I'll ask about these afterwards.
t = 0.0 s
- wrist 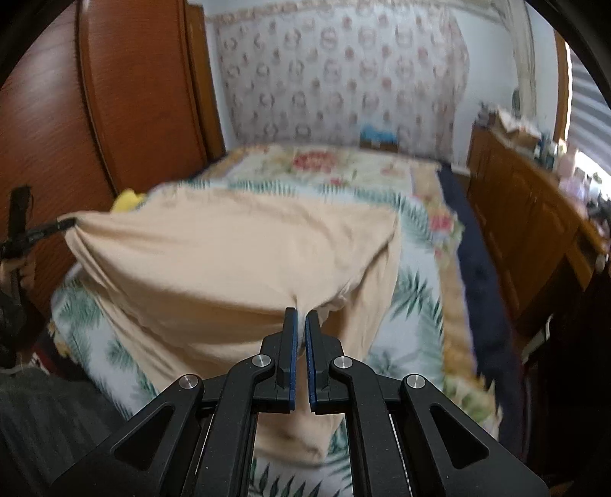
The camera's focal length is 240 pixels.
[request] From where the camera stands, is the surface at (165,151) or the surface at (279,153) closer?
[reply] The surface at (165,151)
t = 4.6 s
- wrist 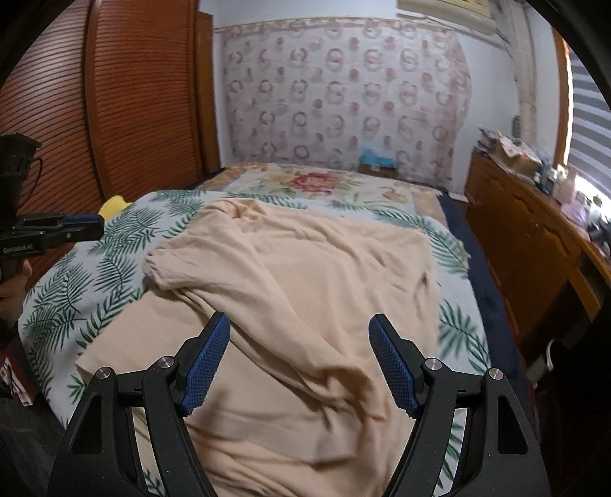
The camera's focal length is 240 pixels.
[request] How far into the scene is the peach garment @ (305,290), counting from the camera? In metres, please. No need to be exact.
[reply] 0.23 meters
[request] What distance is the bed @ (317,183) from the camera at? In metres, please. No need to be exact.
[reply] 1.24 meters
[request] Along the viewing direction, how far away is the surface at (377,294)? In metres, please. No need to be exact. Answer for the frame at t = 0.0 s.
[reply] 0.25 meters
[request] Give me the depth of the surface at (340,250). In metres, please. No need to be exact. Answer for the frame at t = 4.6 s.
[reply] 0.28 meters
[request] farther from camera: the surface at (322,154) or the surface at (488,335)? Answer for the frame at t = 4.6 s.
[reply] The surface at (322,154)
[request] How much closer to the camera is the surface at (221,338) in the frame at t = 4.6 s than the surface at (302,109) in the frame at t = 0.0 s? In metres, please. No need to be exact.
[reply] 1.73 meters
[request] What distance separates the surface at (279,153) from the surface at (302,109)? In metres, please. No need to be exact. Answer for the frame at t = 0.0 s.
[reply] 0.82 meters
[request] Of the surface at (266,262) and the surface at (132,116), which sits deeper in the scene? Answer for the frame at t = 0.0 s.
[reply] The surface at (132,116)
